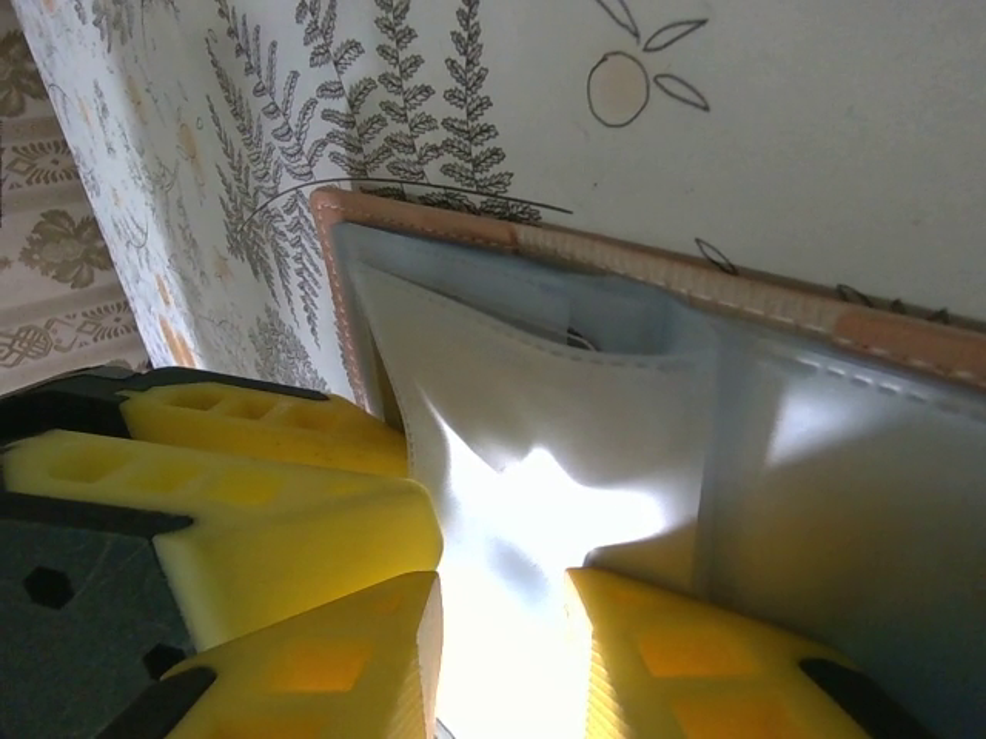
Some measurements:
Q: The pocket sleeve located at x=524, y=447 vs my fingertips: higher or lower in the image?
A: higher
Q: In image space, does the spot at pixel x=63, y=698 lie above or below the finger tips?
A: below
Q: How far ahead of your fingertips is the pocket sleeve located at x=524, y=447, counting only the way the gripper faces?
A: 13 mm
